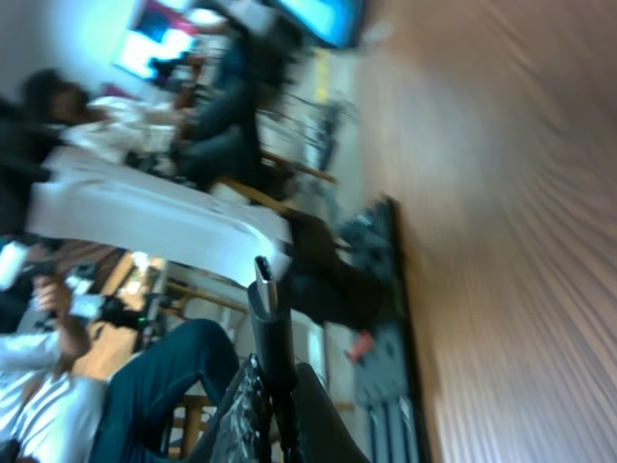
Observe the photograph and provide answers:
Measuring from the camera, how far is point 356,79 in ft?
2.524

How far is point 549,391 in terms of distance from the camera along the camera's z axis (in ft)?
1.016

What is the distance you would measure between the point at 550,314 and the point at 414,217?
198 millimetres

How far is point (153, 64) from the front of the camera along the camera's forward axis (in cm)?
336.9

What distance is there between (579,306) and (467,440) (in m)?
0.137

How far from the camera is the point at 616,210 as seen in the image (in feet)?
1.049

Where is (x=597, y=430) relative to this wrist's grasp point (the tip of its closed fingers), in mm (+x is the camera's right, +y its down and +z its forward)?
(192, 94, 183)

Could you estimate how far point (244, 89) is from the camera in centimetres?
204.6

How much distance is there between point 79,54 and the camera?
3195 millimetres

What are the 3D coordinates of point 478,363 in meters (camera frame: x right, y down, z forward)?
(0.145, 0.112, 0.362)

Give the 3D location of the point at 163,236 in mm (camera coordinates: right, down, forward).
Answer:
(-116, 4, 329)

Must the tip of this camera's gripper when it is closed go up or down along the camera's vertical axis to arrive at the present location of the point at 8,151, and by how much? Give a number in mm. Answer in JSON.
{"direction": "up", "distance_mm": 89}

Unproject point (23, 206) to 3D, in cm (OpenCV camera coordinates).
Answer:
(-19.9, -1.8, 27.9)

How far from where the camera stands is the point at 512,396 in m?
0.329

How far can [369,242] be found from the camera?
1.663ft

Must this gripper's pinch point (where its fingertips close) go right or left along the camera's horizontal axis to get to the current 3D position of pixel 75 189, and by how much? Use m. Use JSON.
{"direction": "left", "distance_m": 0.163}

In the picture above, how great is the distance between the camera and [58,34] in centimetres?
310.6

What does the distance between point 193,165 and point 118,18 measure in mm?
2155

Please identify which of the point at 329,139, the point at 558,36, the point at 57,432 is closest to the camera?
the point at 558,36

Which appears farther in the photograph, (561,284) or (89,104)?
(89,104)

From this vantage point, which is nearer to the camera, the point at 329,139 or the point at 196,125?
the point at 196,125

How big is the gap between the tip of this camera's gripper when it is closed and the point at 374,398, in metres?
0.348

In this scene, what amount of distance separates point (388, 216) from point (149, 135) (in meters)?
1.813

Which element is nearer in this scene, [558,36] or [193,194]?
[193,194]

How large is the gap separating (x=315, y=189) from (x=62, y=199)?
2.314 metres

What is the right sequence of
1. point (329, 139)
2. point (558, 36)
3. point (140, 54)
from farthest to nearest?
point (140, 54), point (329, 139), point (558, 36)

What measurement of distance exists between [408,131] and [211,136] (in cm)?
162.1
